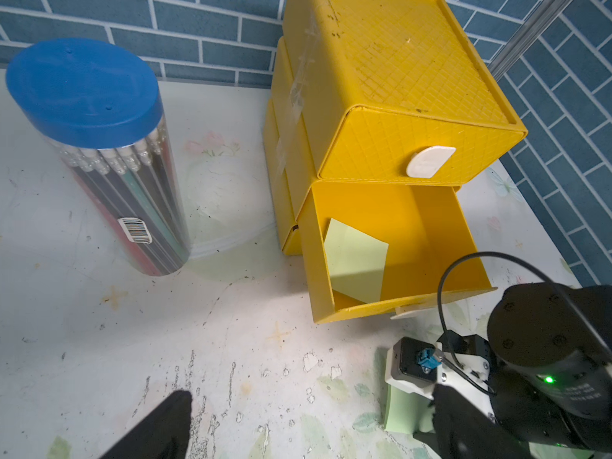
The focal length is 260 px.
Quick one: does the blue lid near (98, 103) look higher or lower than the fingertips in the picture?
Higher
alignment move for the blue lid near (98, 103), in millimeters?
Left 114 mm, up 90 mm
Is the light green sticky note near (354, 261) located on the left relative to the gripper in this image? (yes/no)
No
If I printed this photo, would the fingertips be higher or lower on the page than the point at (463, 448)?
Higher
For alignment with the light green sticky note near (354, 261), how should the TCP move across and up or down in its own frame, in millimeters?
Right 49 mm, down 60 mm
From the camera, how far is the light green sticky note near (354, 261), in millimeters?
294 mm
